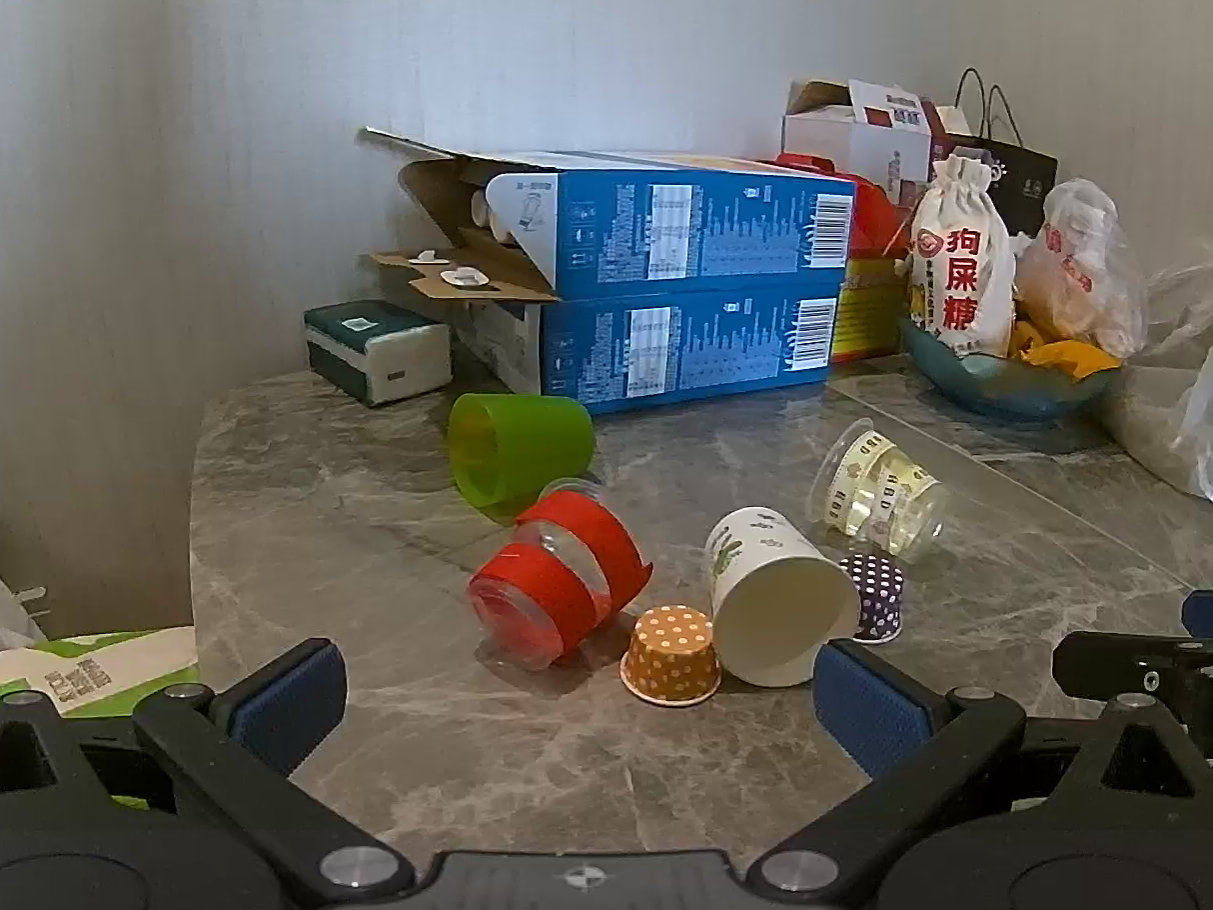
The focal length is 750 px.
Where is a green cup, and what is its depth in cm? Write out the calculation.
Position in the image: (521, 452)
Edge pixels: (449, 459), (593, 459)
Apparent span = 593 - 449 = 144 px
Physical span ~ 9.9 cm
Depth = focal length * physical span / apparent span = 750 * 9.9 / 144 = 51.6 cm
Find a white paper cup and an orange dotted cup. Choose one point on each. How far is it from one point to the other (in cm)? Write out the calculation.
White paper cup: at (773, 607), depth ~ 33.0 cm
Orange dotted cup: at (673, 654), depth ~ 33.0 cm
Offset in the image plane ~ 5.1 cm
Depth offset = 33.0 - 33.0 = 0.0 cm
Distance = sqrt(offset in the image plane**2 + depth offset**2) = sqrt(5.1**2 + 0.0**2) = 5.1 cm
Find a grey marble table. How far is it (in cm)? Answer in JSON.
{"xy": [399, 767], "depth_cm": 30.0}
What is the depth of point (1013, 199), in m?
0.909
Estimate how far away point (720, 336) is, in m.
0.649
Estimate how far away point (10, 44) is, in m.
0.461
